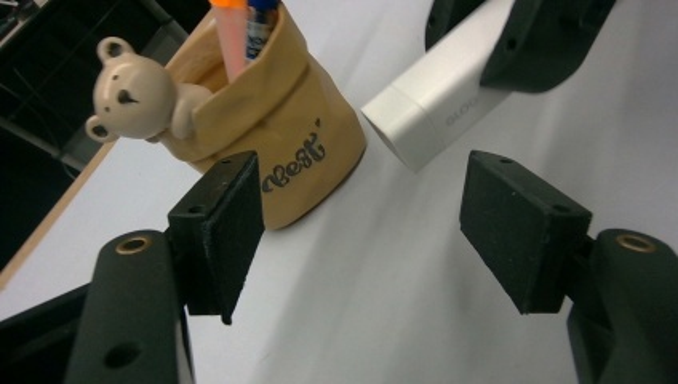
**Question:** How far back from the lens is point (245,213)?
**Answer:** 0.091 meters

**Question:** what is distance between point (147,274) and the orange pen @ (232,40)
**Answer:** 0.118 meters

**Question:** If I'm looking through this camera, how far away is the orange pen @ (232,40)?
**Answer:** 0.148 meters

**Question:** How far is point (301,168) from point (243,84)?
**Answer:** 0.045 meters

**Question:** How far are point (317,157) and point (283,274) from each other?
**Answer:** 0.059 meters

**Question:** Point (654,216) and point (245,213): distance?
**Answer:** 0.125 meters

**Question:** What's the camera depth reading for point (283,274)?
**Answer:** 0.169 meters

